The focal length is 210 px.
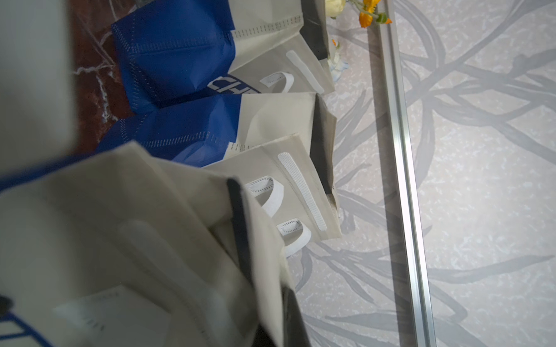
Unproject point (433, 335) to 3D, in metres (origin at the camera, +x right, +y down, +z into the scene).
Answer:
(0.276, 0.268, 0.366)

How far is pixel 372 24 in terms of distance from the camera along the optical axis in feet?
1.576

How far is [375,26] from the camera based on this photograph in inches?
18.80

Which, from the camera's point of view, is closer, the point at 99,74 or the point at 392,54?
the point at 99,74

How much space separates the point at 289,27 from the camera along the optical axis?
0.217 m

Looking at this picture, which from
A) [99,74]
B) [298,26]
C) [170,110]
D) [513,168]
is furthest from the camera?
[513,168]

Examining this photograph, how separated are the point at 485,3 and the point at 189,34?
547 mm

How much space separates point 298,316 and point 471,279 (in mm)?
489

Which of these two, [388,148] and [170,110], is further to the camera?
[388,148]

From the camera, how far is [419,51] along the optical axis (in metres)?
0.444

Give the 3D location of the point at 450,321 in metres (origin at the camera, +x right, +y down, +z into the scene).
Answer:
(0.328, 0.262, 0.391)

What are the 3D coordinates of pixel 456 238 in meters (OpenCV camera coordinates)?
(0.343, 0.117, 0.398)

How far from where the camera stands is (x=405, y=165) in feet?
1.340

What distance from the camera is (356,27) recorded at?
494 mm

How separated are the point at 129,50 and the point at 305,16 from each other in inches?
8.76

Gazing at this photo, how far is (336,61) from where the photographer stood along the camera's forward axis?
421mm

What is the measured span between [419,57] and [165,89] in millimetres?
489

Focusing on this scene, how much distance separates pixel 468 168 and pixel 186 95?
1.652 feet

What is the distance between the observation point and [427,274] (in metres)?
0.377

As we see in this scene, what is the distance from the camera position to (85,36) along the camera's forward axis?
0.265m

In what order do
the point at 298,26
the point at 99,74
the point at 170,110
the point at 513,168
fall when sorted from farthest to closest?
the point at 513,168, the point at 99,74, the point at 170,110, the point at 298,26

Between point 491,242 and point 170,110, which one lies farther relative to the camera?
point 491,242

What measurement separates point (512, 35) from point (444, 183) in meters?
0.276
